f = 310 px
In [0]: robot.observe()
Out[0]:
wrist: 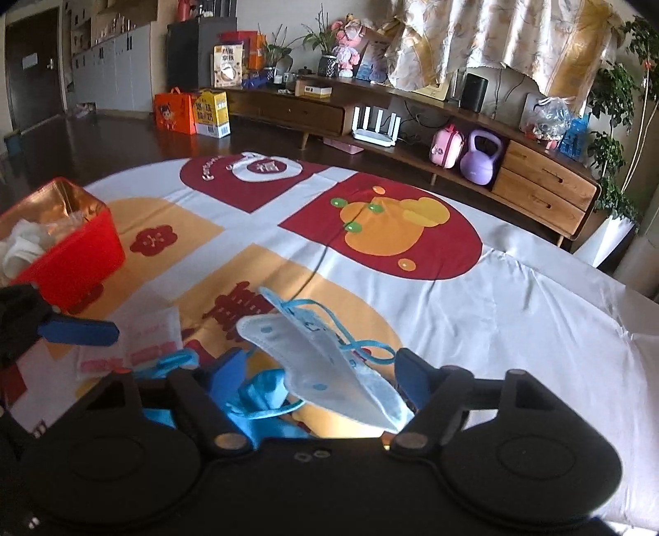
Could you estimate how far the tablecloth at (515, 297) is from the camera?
Roughly 289 mm.
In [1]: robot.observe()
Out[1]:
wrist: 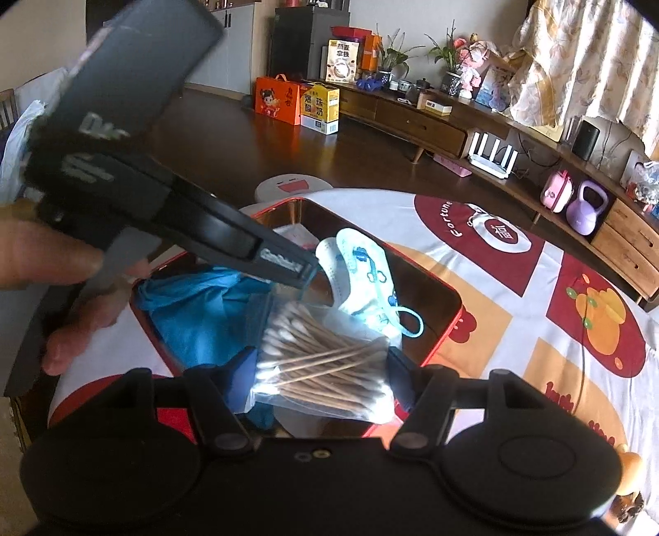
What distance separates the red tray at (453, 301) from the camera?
It's about 214 mm away.
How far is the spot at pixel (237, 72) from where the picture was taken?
I'd say 2279 mm.
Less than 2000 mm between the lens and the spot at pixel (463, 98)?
yep
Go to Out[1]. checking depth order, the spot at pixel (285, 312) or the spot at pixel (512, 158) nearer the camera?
It's the spot at pixel (285, 312).
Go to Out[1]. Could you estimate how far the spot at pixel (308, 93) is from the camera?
I'd say 1757 mm.
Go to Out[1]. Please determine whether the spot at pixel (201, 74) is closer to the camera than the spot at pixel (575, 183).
nope
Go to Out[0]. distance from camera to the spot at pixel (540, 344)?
Around 245 mm.
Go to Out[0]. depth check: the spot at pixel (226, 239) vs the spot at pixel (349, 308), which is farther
The spot at pixel (226, 239) is further away.
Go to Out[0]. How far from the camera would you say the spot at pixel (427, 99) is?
Maybe 1319 mm.
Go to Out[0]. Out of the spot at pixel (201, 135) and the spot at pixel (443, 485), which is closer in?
It's the spot at pixel (443, 485).
